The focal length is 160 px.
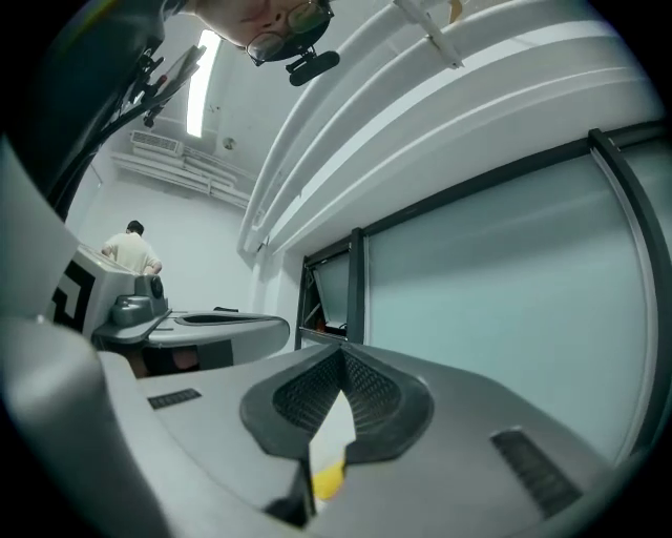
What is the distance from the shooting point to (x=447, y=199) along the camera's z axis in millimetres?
706

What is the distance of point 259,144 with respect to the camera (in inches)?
68.45

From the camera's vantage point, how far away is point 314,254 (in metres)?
1.766

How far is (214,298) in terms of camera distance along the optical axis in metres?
2.083

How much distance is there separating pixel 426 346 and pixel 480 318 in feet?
0.970

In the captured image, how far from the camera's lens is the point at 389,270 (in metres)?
1.001

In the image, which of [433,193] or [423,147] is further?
[433,193]

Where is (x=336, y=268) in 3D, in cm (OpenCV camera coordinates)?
(-0.7, 1.8, 155.7)

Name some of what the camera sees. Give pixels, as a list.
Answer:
- corn (327, 480)
- person (130, 250)

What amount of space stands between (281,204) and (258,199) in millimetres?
205

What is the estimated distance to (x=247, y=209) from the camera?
138.2 centimetres

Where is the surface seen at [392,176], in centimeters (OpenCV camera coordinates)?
(26.6, -44.0, 68.6)

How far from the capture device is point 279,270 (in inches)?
71.48

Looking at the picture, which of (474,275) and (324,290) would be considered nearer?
(474,275)

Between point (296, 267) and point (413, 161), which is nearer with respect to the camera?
point (413, 161)

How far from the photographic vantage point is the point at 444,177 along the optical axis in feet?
2.065

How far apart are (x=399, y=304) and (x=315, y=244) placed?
976mm

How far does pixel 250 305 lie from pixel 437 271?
89.39 inches
